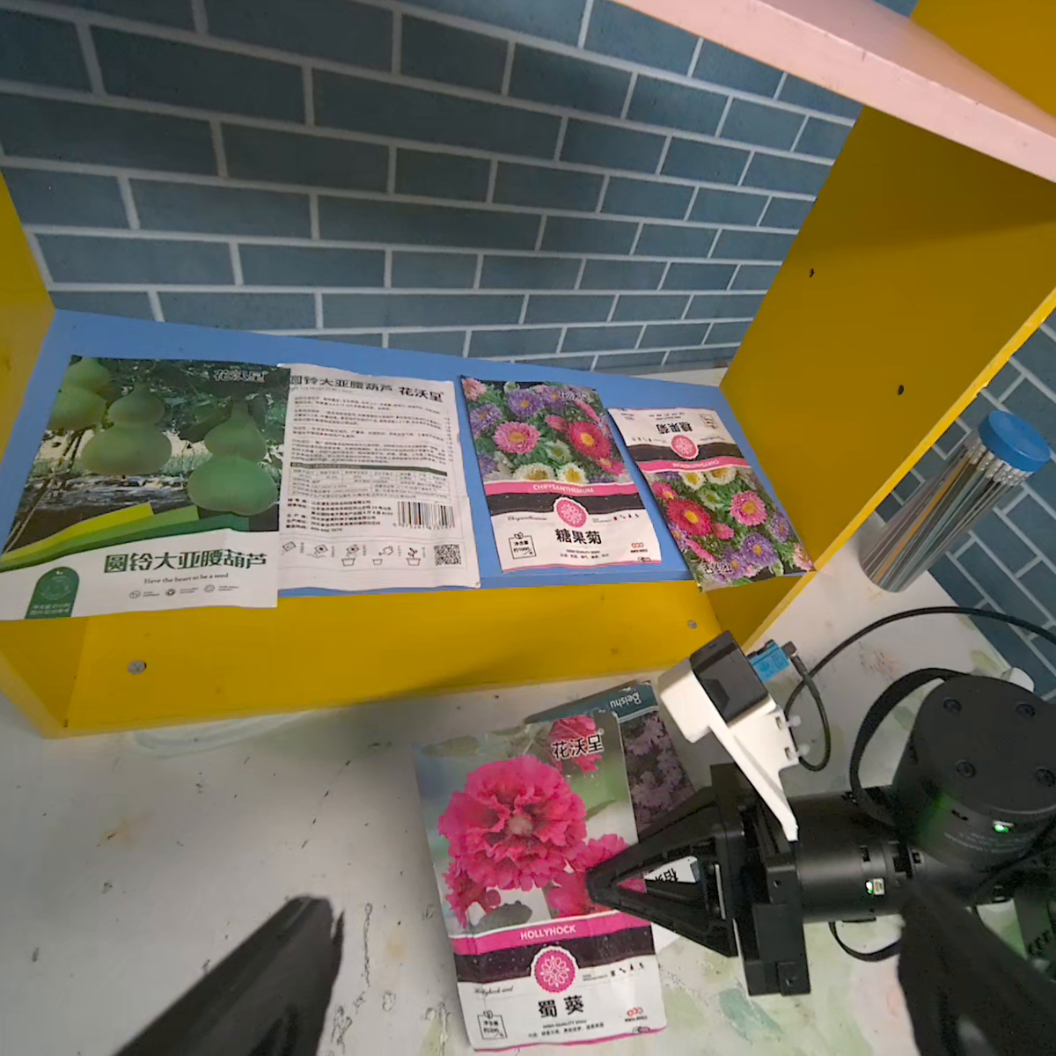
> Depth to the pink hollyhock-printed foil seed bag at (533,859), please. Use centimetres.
Roughly 32.1 cm.
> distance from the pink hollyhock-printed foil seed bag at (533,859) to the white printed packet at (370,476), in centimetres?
Roughly 22.8 cm in a straight line.
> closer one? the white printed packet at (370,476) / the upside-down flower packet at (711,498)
It's the white printed packet.
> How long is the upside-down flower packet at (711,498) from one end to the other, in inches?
6.6 in.
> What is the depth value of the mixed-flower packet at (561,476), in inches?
The depth is 16.5 in.
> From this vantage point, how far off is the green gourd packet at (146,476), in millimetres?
Somewhere near 310 mm.
